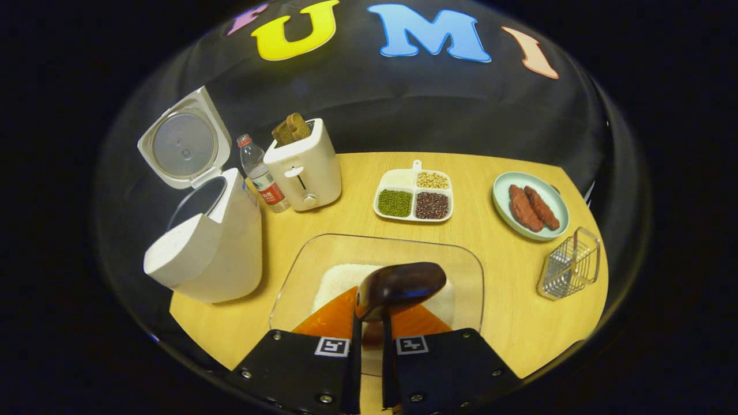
Query: What's the distance to the spot at x=469, y=138 from the camera position? Reply in plain English.
Result: The camera is 49.2 centimetres from the spot at x=469, y=138.
Query: What's the distance to the spot at x=247, y=128 from the camera position? Reply in plain English.
Result: The camera is 55.1 centimetres from the spot at x=247, y=128.
Query: What's the distance to the spot at x=480, y=252 from the camera position? Reply in plain English.
Result: The camera is 27.0 centimetres from the spot at x=480, y=252.
Query: What's the distance to the spot at x=346, y=83 from the camera position? Reply in plain English.
Result: The camera is 41.3 centimetres from the spot at x=346, y=83.
Query: What's the distance to the spot at x=232, y=304 from the camera position? Reply in plain English.
Result: The camera is 26.0 centimetres from the spot at x=232, y=304.
